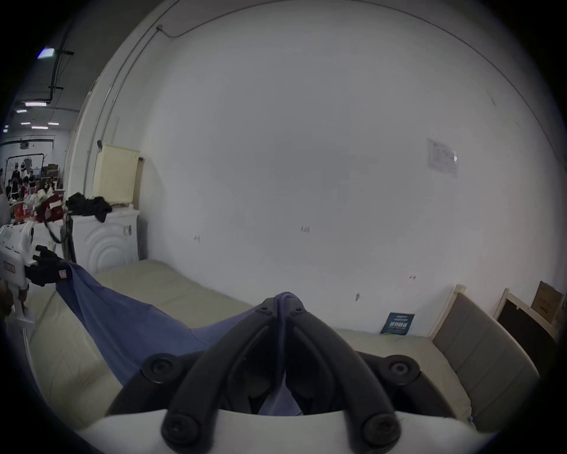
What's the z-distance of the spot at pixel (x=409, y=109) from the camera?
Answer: The camera is 576 mm from the spot at pixel (x=409, y=109).
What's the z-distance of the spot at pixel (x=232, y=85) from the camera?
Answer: The camera is 804 mm from the spot at pixel (x=232, y=85).
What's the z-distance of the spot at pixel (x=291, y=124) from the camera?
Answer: The camera is 752 mm from the spot at pixel (x=291, y=124).
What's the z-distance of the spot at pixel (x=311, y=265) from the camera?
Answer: The camera is 800 mm from the spot at pixel (x=311, y=265).
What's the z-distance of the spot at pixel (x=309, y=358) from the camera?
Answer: The camera is 59 mm from the spot at pixel (x=309, y=358).
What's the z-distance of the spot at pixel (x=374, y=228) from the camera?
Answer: The camera is 711 mm from the spot at pixel (x=374, y=228).
